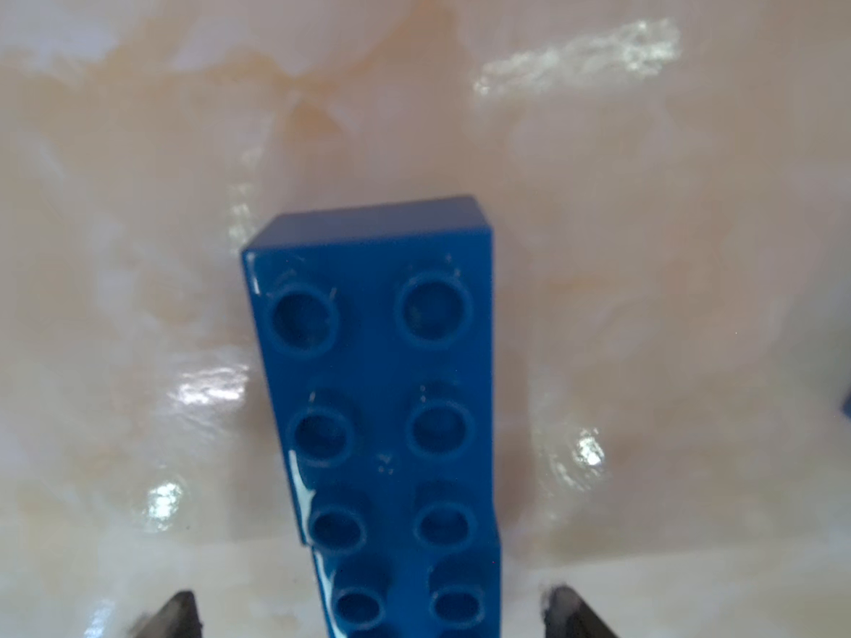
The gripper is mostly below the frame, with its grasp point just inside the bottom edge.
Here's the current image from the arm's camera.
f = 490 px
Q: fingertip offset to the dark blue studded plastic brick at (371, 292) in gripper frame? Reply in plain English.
0.000 m to the right, 0.065 m up and 0.004 m back from the fingertips.

